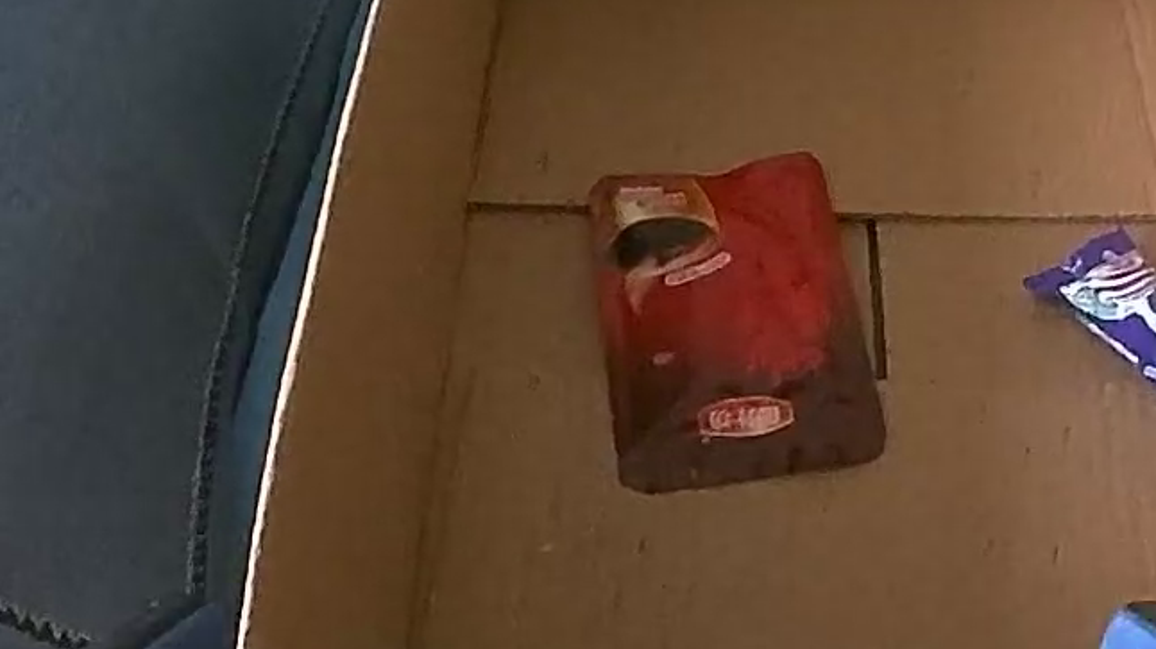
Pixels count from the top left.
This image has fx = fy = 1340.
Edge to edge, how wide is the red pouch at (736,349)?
7.9 cm.
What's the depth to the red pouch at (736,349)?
40.2 cm.
